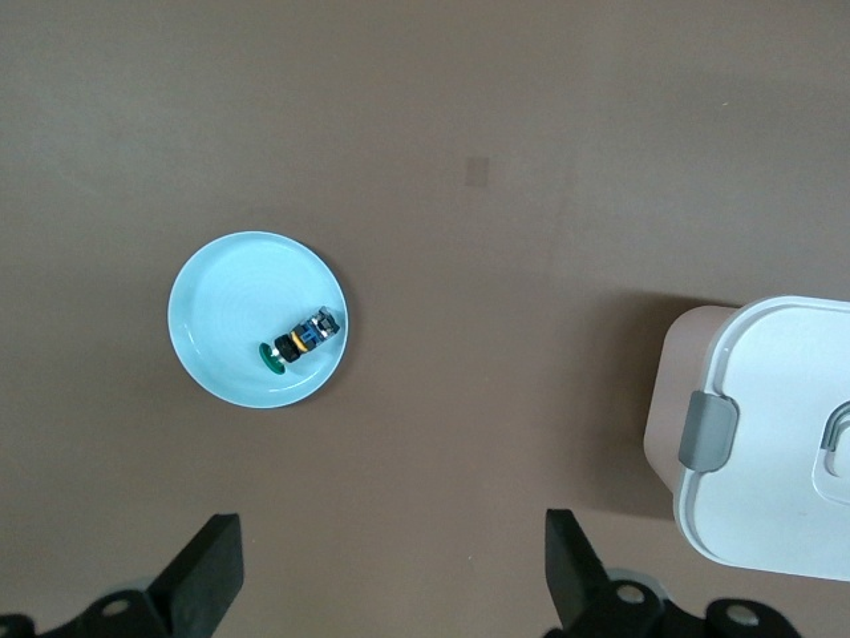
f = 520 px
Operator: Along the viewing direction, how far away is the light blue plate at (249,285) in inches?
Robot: 21.1 inches
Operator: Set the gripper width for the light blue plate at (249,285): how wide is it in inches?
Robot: 7.2 inches
